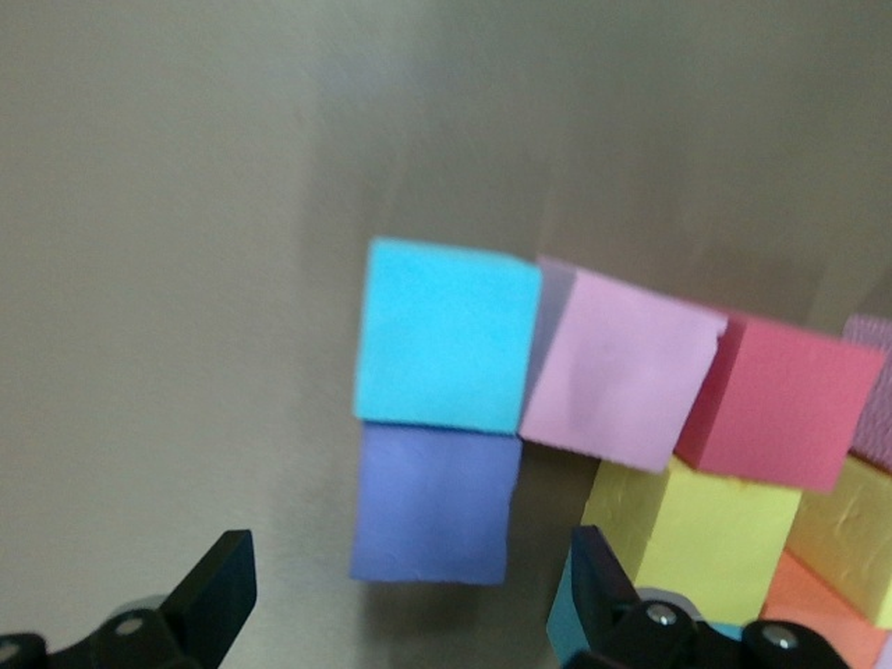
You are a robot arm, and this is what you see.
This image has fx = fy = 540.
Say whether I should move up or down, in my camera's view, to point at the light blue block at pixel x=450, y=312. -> up
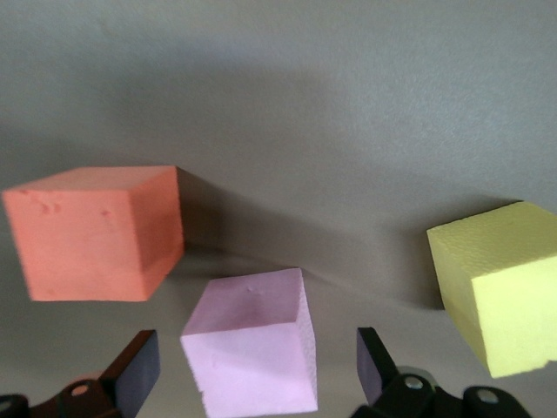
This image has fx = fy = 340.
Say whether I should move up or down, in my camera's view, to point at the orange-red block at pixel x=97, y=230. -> up
